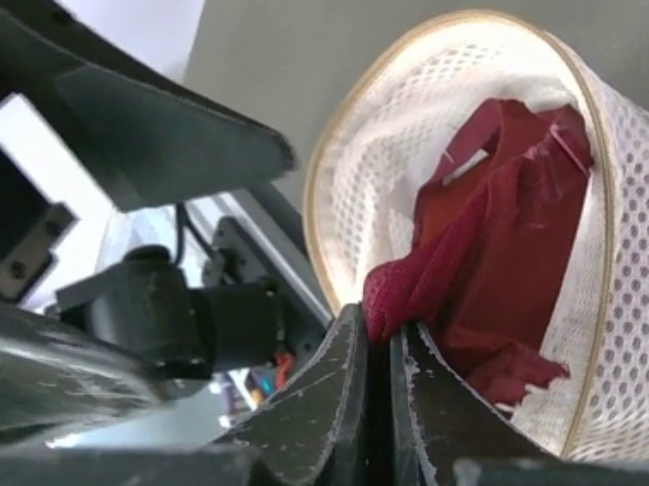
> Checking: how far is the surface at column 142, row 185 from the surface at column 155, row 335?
About 20.8 centimeters.
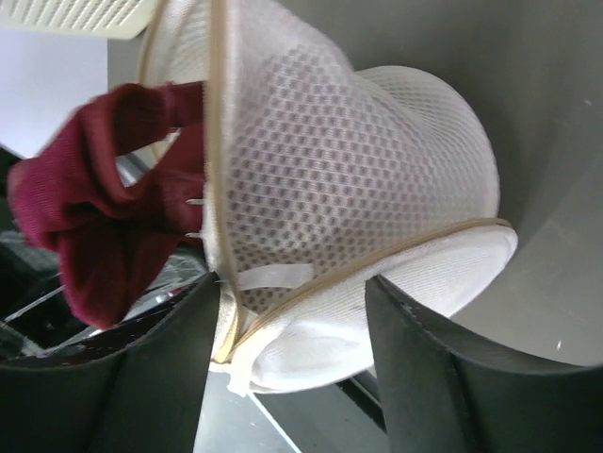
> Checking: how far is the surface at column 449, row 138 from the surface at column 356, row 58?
About 12.6 centimeters.
